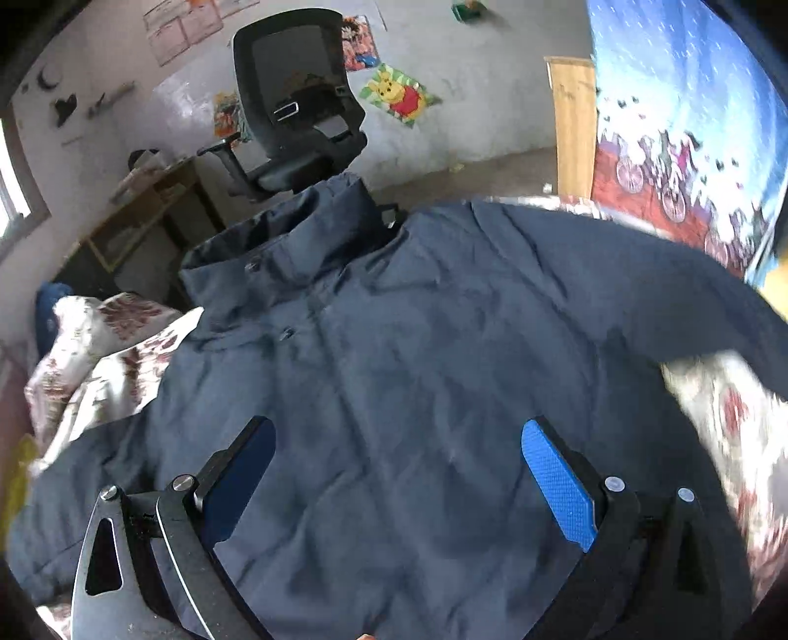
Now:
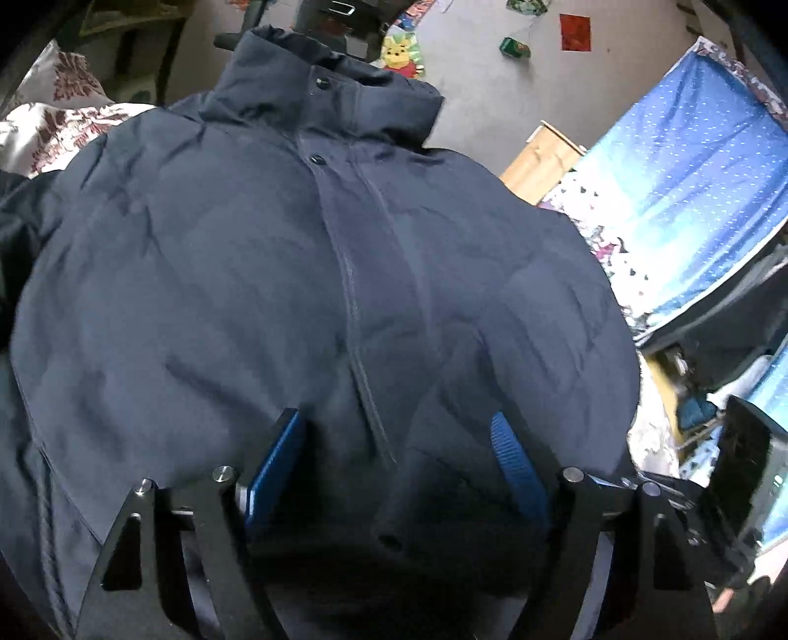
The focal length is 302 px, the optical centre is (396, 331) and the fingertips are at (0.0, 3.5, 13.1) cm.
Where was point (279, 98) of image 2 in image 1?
[236, 299]
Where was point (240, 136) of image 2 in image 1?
[227, 353]
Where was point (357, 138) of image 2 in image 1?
[313, 281]
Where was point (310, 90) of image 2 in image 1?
[250, 278]
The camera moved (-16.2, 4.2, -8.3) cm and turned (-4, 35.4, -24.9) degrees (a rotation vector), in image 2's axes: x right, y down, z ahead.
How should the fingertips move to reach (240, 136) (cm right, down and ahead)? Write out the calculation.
Match in image 1: (227, 353)
Lens distortion: too large to triangulate
Depth by eye ≈ 17.7 cm
Right of the camera ≈ -12.4 cm
Down from the camera ≈ -15.4 cm
Offset = (right, down, depth) − fingertips = (-12.4, -15.4, 17.7) − (0.0, 3.5, 13.1) = (-12.4, -18.9, 4.6) cm
Between the fingers? no
